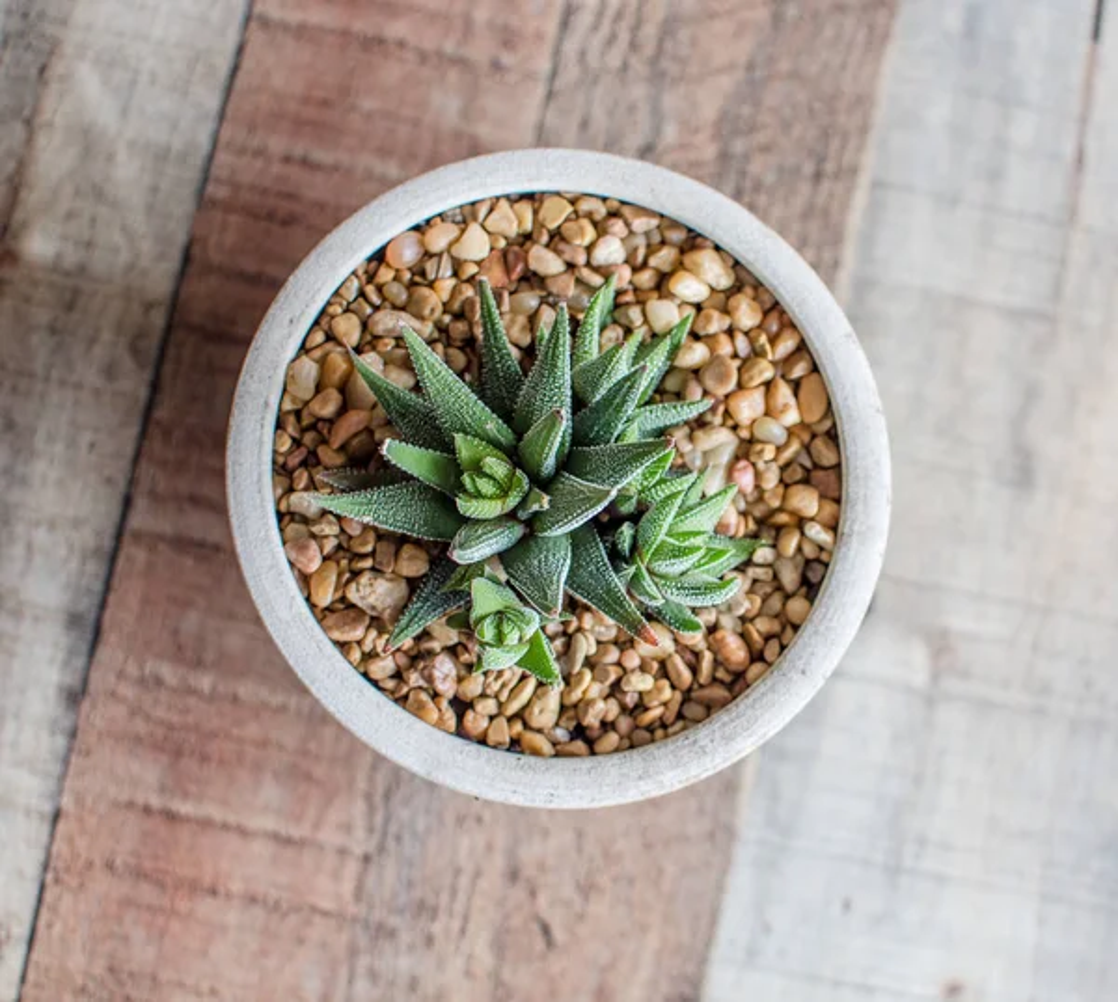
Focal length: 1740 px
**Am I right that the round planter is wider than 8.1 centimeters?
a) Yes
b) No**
a) Yes

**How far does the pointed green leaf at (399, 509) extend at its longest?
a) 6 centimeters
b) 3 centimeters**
b) 3 centimeters

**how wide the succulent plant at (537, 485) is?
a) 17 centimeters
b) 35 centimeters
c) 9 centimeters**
c) 9 centimeters

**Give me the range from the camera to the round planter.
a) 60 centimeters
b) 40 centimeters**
b) 40 centimeters

